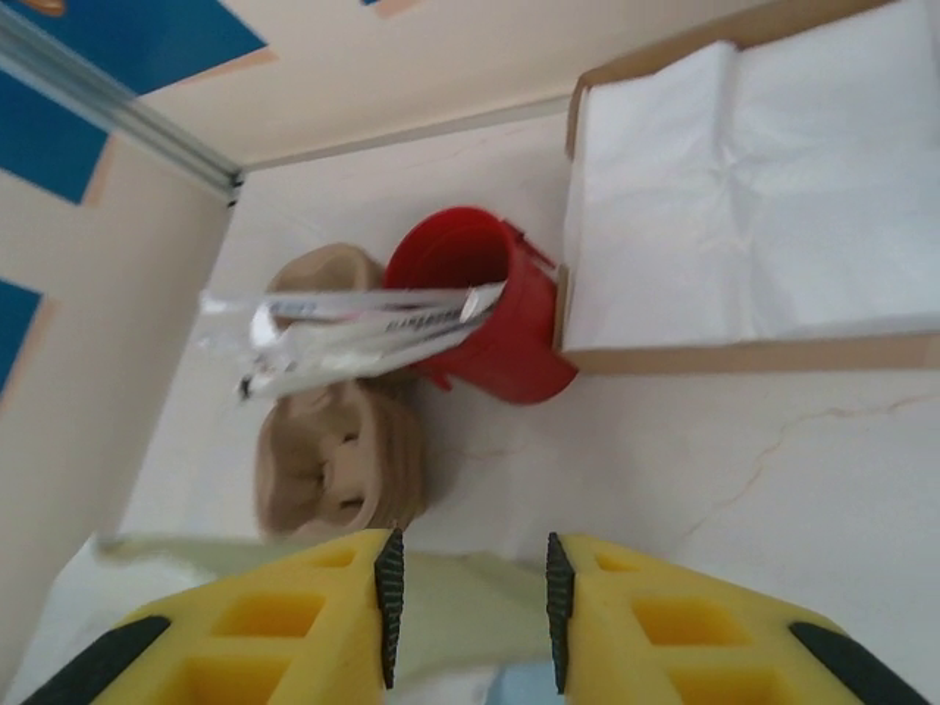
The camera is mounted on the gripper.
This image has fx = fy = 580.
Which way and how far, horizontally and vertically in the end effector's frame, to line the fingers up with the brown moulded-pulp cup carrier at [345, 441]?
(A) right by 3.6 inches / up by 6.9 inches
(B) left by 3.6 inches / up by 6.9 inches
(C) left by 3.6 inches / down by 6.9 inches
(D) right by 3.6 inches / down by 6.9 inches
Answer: C
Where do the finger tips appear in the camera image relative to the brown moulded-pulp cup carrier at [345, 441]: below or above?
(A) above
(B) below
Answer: B
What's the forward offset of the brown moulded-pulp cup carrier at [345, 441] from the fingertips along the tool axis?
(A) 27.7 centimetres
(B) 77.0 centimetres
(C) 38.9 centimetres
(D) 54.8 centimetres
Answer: A
